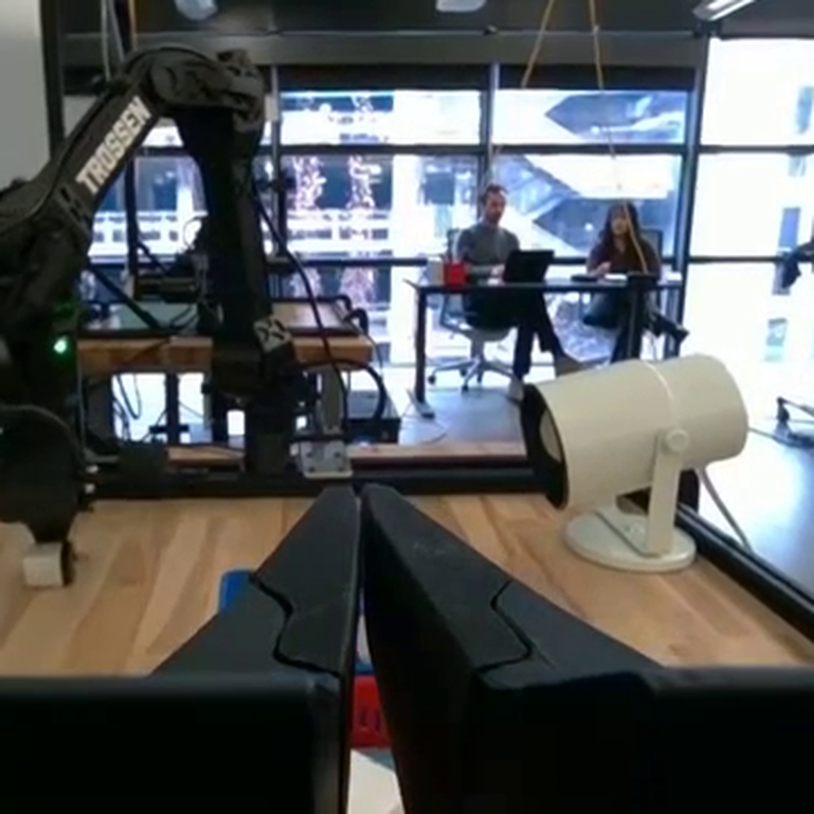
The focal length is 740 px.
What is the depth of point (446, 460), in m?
0.82
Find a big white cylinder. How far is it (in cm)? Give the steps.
Pixel: (600, 414)
Edge pixels: (614, 364), (650, 473)
Size in pixels = sqrt((650 - 614)^2 + (473 - 364)^2) = 115 px
True size: about 9.1 cm
Depth = focal length * true size / size in pixels = 740 * 9.1 / 115 = 58.6 cm
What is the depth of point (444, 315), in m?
4.01
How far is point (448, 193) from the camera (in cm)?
424.0
